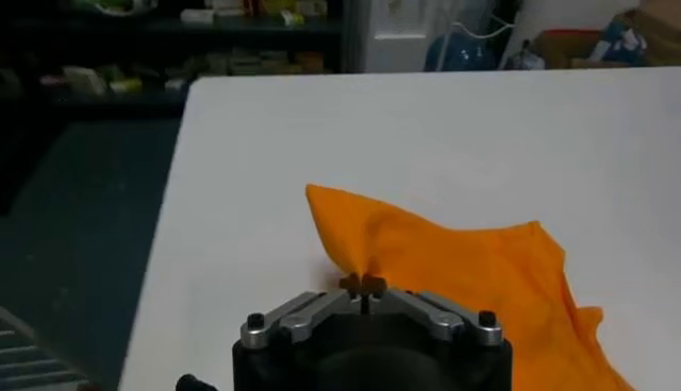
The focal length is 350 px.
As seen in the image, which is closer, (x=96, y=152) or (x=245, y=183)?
(x=245, y=183)

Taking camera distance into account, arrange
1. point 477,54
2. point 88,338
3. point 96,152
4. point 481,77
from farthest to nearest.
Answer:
point 477,54
point 96,152
point 88,338
point 481,77

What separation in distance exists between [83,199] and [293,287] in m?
1.452

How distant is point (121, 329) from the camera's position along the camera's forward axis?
105.3 centimetres

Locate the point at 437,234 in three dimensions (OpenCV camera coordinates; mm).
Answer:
(90, 34, 333)

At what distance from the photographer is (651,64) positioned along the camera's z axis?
1.780 meters

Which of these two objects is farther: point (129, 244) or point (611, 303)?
point (129, 244)

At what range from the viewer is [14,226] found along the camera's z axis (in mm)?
1274

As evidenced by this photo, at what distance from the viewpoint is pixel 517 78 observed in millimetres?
629

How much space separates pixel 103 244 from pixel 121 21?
90.0cm

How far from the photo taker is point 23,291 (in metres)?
1.110

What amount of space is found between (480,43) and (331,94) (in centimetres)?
156.1

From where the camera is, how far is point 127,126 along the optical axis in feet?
5.570

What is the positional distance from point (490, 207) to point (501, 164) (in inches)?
3.49

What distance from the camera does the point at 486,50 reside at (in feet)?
5.795

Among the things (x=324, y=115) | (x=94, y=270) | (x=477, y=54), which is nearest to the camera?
(x=324, y=115)

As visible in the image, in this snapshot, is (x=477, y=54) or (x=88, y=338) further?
(x=477, y=54)

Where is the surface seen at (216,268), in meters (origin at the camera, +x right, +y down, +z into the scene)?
(-0.120, 0.065, 0.328)

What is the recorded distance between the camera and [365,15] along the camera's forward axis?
4.918 ft

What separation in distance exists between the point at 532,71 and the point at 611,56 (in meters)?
1.658

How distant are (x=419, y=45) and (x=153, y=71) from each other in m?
1.287

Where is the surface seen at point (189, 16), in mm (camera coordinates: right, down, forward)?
(-656, -776, 1475)

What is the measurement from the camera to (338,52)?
1850 mm
